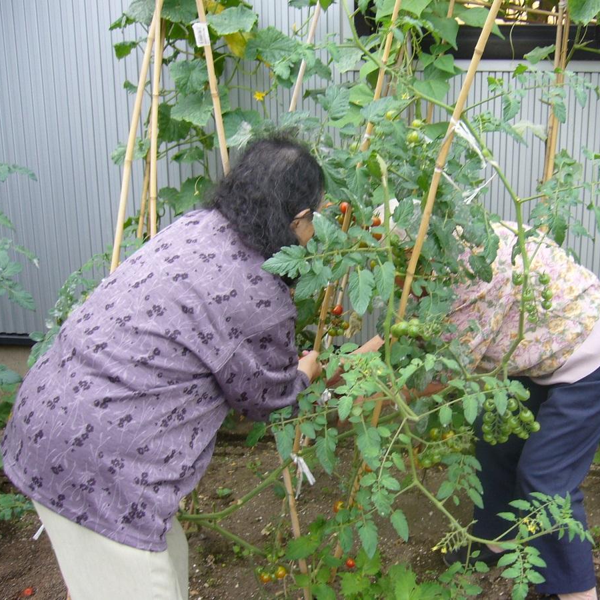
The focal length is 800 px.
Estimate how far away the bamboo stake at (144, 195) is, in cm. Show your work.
Edges: (149, 150), (138, 239)
Actual size ~ 26.0 cm
Size in pixels = sqrt((149 - 138)**2 + (239 - 150)**2) = 90 px
Depth = focal length * actual size / size in pixels = 800 * 26.0 / 90 = 231.1 cm
